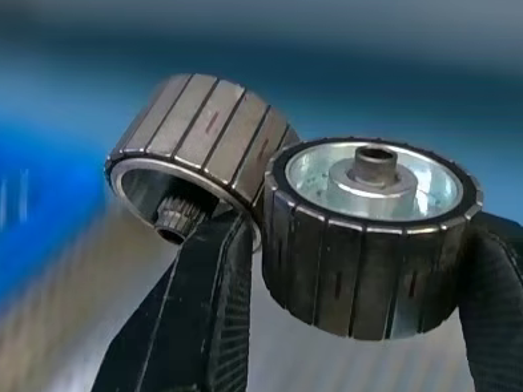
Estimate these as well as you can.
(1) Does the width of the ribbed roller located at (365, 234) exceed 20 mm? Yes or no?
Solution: yes
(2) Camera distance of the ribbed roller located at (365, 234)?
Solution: 0.077 m
